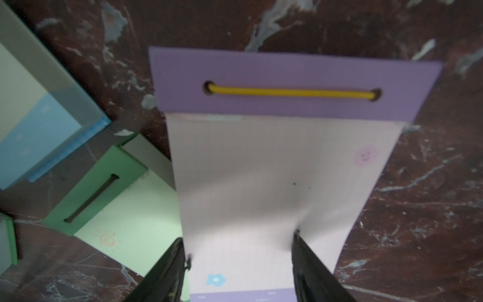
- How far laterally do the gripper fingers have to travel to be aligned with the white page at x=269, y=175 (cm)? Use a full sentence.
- Compared with the fingertips, the white page at x=269, y=175 sits off to the side by 1.4 cm to the right.
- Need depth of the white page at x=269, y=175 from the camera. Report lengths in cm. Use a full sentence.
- The white page at x=269, y=175 appears at a camera distance of 8.0 cm.
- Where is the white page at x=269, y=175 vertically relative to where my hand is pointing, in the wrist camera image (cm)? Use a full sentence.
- The TCP, moving up or down in the tool frame to center on the white page at x=269, y=175, needs to go 4.1 cm up.
